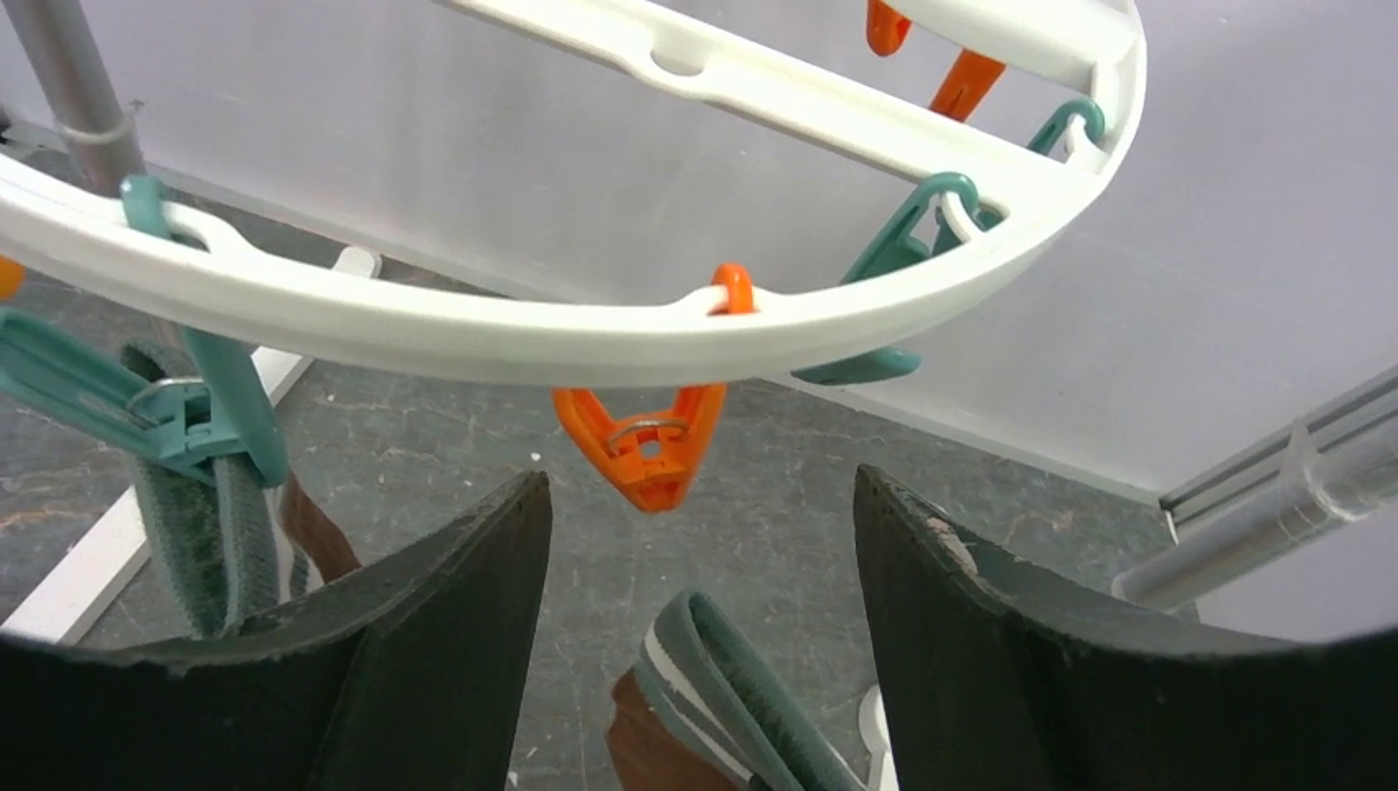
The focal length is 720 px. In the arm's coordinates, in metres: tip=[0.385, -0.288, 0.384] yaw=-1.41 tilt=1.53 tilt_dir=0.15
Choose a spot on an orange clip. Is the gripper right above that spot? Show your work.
Orange clip: pixel (652, 454)
Where the gripper would land: (701, 486)
Error right in the picture ≈ -0.010 m
Error up in the picture ≈ 0.009 m
Picture right, in the arm's axes = (cos(yaw), sin(yaw)) = (cos(-1.41), sin(-1.41)) = (0.160, -0.987)
Picture up, in the arm's axes = (-sin(yaw), cos(yaw)) = (0.987, 0.160)
Move = error right × picture right + error up × picture up = -0.010 × (0.160, -0.987) + 0.009 × (0.987, 0.160) = (0.007, 0.011) m
New position = tip + move = (0.385, -0.288) + (0.007, 0.011) = (0.392, -0.277) m
Distance to move = √(0.007² + 0.011²) = 0.013 m
Lined up (within 0.02 m)? 0.013 < 0.02, so yes
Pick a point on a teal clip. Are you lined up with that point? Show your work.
Teal clip: pixel (206, 412)
Where the gripper would land: (701, 486)
Error right in the picture ≈ -0.095 m
Error up in the picture ≈ 0.003 m
Picture right, in the arm's axes = (cos(yaw), sin(yaw)) = (cos(-1.41), sin(-1.41)) = (0.160, -0.987)
Picture up, in the arm's axes = (-sin(yaw), cos(yaw)) = (0.987, 0.160)
Move = error right × picture right + error up × picture up = -0.095 × (0.160, -0.987) + 0.003 × (0.987, 0.160) = (-0.012, 0.094) m
New position = tip + move = (0.385, -0.288) + (-0.012, 0.094) = (0.373, -0.194) m
Distance to move = √((-0.012)² + 0.094²) = 0.095 m
Lined up (within 0.02 m)? 0.095 ≥ 0.02, so no
